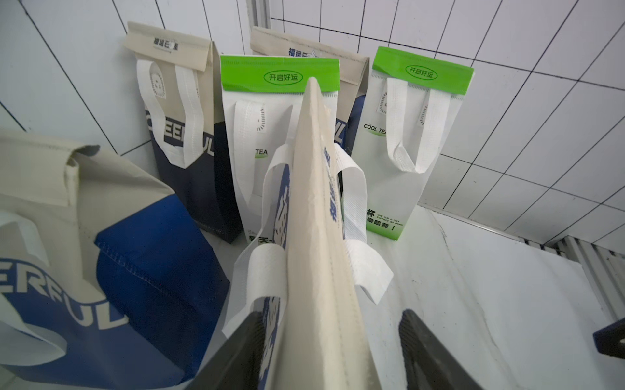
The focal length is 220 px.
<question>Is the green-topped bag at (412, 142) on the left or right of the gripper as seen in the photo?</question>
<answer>right</answer>
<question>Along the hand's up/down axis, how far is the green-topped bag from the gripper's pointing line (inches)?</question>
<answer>0.6 inches up</answer>
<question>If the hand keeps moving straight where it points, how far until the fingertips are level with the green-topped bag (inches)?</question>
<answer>9.0 inches</answer>
